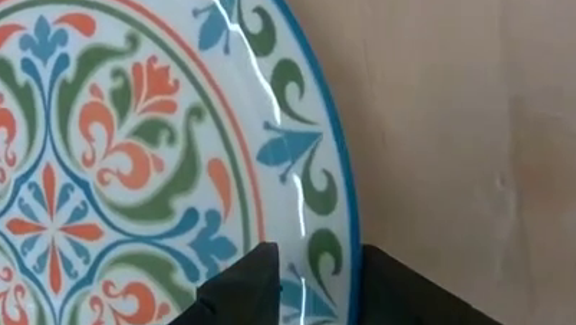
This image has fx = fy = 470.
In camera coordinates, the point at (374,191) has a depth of 12.2 centimeters.
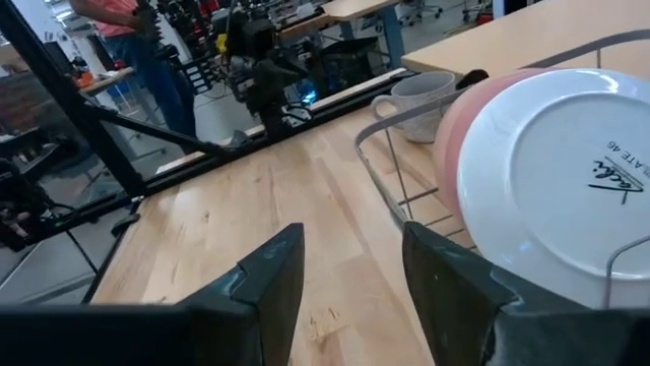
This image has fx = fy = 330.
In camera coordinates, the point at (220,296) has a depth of 6.1 centimeters.
